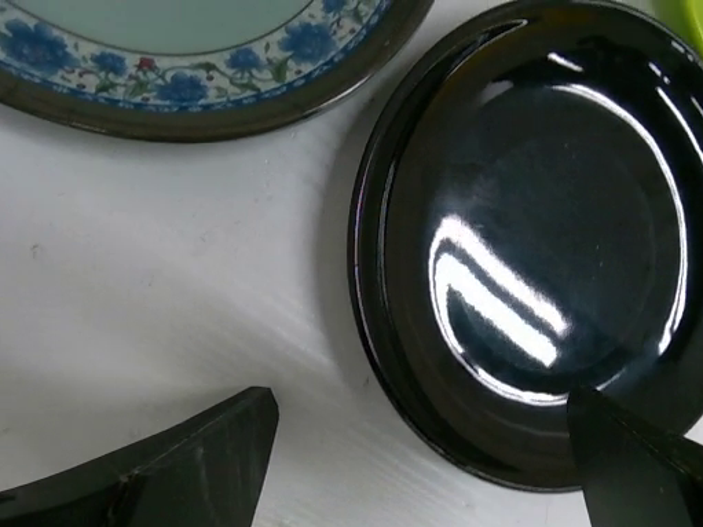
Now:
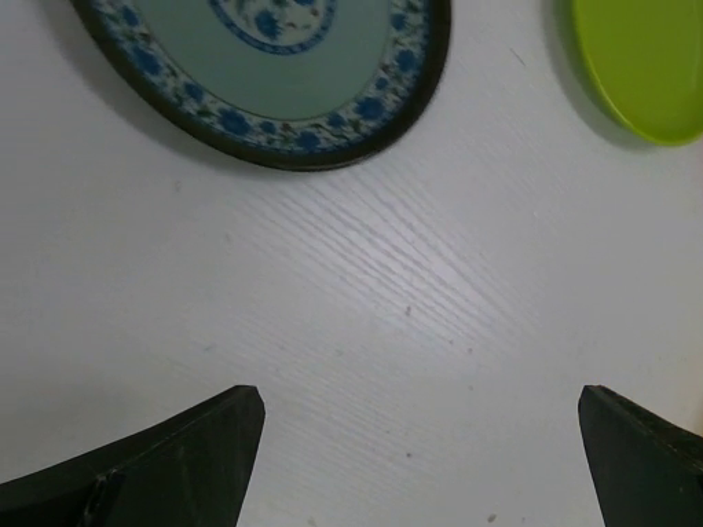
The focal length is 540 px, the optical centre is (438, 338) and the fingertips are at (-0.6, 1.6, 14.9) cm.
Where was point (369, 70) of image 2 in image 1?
out of view
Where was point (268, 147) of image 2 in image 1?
[101, 98]
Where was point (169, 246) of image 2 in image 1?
out of view
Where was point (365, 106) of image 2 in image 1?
[298, 40]
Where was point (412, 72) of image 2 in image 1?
out of view
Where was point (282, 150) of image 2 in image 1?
[125, 103]
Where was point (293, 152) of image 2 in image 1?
[146, 106]
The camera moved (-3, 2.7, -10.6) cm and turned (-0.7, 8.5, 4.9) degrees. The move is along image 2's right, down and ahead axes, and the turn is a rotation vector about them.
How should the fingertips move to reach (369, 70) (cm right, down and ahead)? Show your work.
Same point in image 1: out of view, so can't triangulate
Depth ≈ 23.7 cm
Right of the camera = (x − centre x) × depth / focal length = (369 − 438) × 23.7 / 540 = -3.0 cm
Down from the camera = (y − centre y) × depth / focal length = (70 − 338) × 23.7 / 540 = -11.8 cm
From the fingertips = (right, down, depth) − fingertips = (-3.0, -11.8, 23.7) − (-0.6, 1.6, 14.9) = (-2.4, -13.4, 8.8) cm
If I closed now, would that point be between the fingertips? no
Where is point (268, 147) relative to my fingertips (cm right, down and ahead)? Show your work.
Same point in image 1: (101, 98)
Lens distortion: small
Corrected for the turn = (101, 98) rotated by (0.7, -8.5, -4.9) degrees = (-48, 98)
Shift in x = -48 − 268 = -316 px
Pixels from centre = -48 − 438 = -486 px
Depth = (focal length × move right − pixels from centre × move ahead) / shift = (540 × (-3) − (-486) × (-10.6)) / (-316) = (-1620 − 5151.6) / (-316) = -6771.6 / (-316) = 21.4 cm
Right of the camera = (x − centre x) × depth / focal length = (268 − 438) × 21.4 / 540 = -6.7 cm
Down from the camera = (y − centre y) × depth / focal length = (147 − 338) × 21.4 / 540 = -7.6 cm
From the fingertips = (right, down, depth) − fingertips = (-6.7, -7.6, 21.4) − (-0.6, 1.6, 14.9) = (-6.1, -9.2, 6.5) cm
If I closed now, would that point be between the fingertips? no
